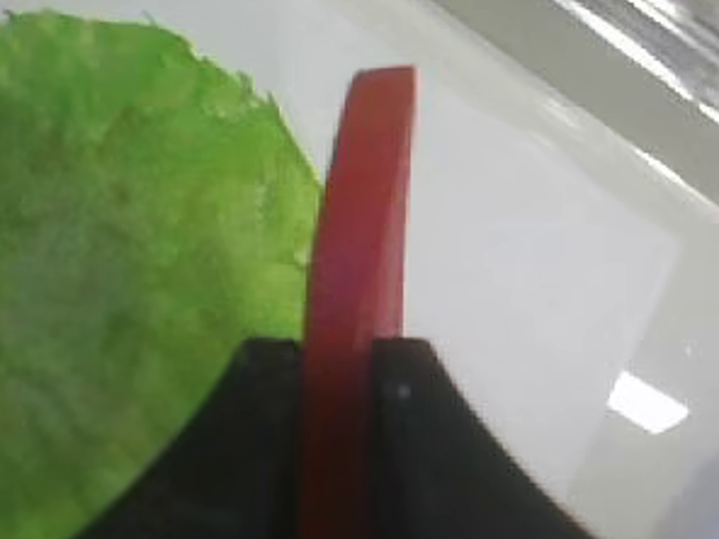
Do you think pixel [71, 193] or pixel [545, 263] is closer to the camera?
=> pixel [71, 193]
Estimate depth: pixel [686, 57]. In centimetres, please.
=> ~26.9 cm
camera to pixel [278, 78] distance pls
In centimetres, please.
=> ~27.3 cm
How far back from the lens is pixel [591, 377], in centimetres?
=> ~29.4 cm
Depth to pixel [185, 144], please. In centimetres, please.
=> ~24.4 cm
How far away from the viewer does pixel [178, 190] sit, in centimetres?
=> ~24.4 cm
